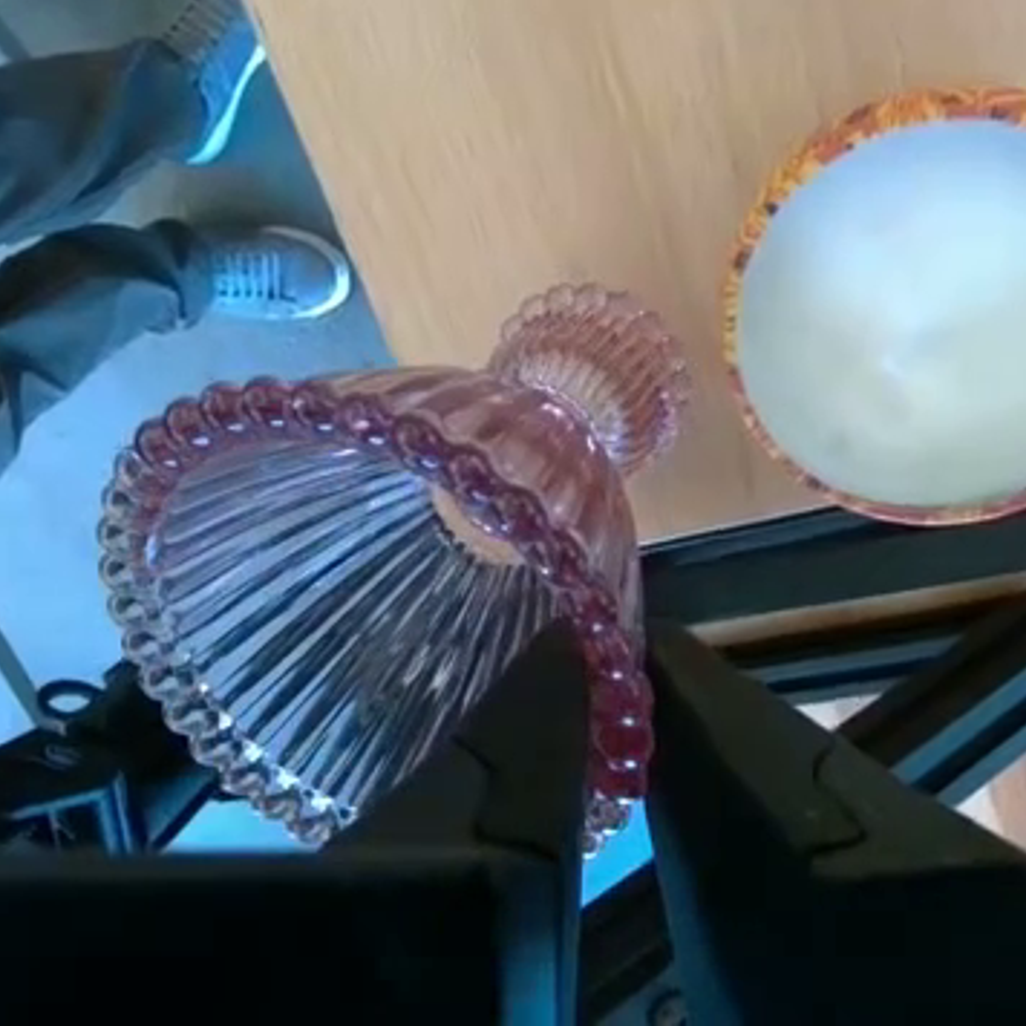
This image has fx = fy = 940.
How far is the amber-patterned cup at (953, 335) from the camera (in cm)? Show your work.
True size ~ 5.9 cm
Edge pixels: (953, 90), (953, 523)
Size in pixels = 523 - 90 = 433 px
Depth = focal length * true size / size in pixels = 940 * 5.9 / 433 = 12.8 cm
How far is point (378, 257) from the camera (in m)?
0.187
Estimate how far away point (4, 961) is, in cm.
3.5
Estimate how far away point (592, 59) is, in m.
0.160
